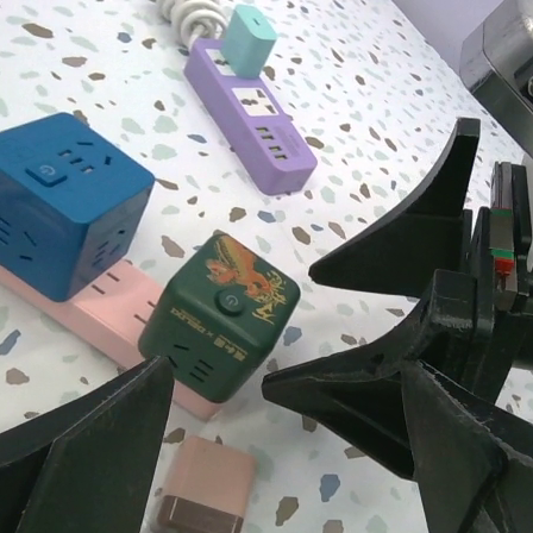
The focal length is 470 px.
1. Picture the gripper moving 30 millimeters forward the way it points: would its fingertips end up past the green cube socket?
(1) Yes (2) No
2
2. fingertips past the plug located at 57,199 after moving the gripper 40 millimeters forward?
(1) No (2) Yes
1
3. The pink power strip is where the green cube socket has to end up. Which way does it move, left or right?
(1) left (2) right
1
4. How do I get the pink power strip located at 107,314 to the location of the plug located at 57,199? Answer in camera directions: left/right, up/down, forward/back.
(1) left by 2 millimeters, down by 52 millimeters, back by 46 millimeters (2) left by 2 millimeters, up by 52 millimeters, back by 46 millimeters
2
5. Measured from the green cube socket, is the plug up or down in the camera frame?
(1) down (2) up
2
